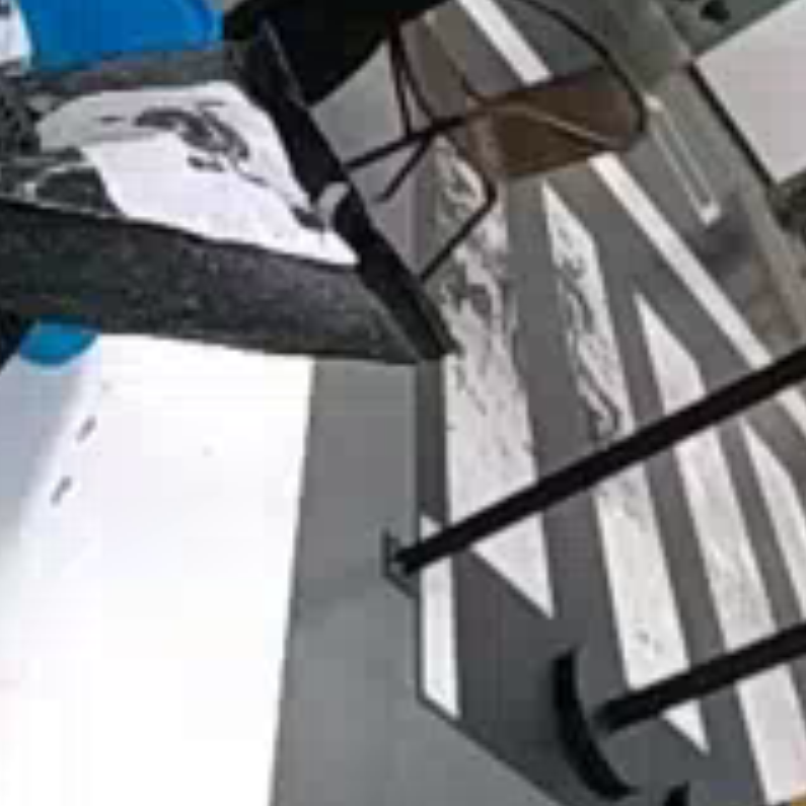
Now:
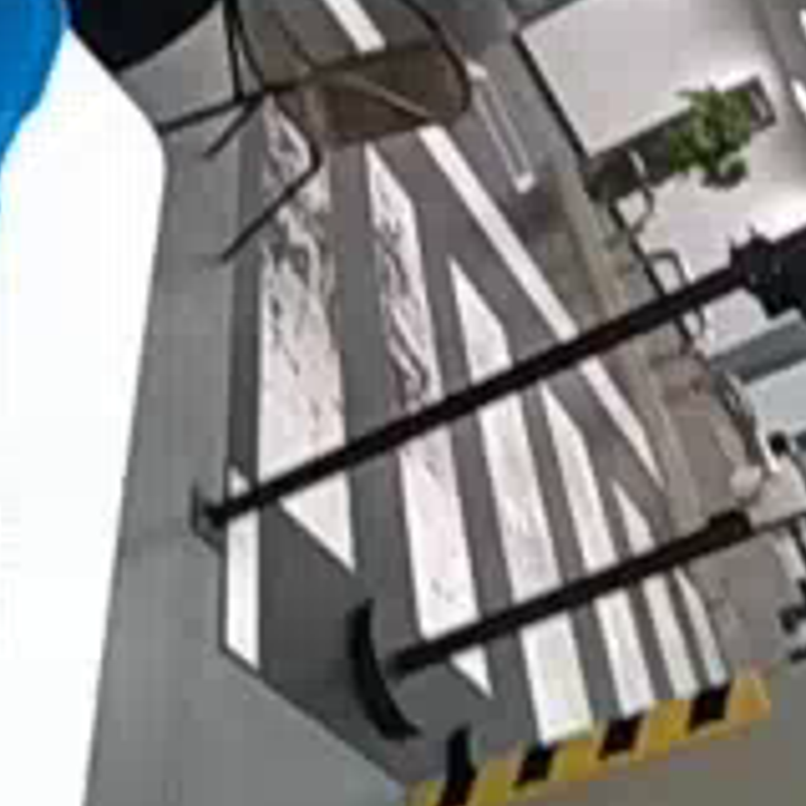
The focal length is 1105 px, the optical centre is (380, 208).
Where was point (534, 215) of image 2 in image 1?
[722, 246]
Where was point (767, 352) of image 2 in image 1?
out of view
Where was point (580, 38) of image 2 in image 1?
[759, 60]
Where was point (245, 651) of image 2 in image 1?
[445, 701]
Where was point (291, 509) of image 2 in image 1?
[484, 553]
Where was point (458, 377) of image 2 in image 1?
[651, 413]
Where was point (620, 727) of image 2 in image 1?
out of view
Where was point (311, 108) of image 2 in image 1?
[482, 142]
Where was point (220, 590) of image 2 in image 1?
[416, 638]
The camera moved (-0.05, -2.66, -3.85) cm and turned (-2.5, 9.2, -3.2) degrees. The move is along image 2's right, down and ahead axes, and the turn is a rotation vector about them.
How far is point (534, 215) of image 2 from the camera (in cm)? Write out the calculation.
In image 1: (722, 246)
Lens distortion: small
Without the rotation = (722, 246) rotated by (2.5, -9.2, 3.2) degrees = (534, 211)
Disparity in y = 211 - 215 = -4 px, too small to triangulate
Estimated depth ~ 659.6 cm
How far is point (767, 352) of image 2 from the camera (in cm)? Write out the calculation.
In image 1: out of view, so can't triangulate
Estimated depth ~ 673.5 cm
